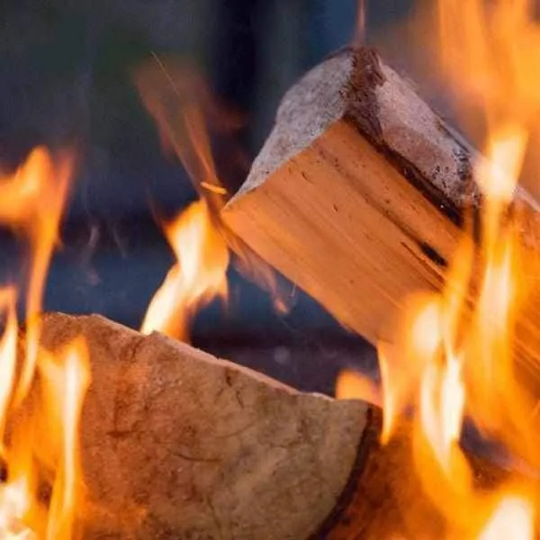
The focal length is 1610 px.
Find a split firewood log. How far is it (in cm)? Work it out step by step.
Pixel: (228, 451)
Edge pixels: (30, 397), (501, 480)
Span in the image = √((501 − 30)² + (480 − 397)²) = 478 px
Real span ≈ 17.0 cm
Distance = focal length × real span / span in the image = 1610 × 17.0 / 478 = 57.3 cm
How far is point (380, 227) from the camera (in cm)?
58.9
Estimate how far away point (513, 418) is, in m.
0.634
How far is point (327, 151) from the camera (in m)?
0.571
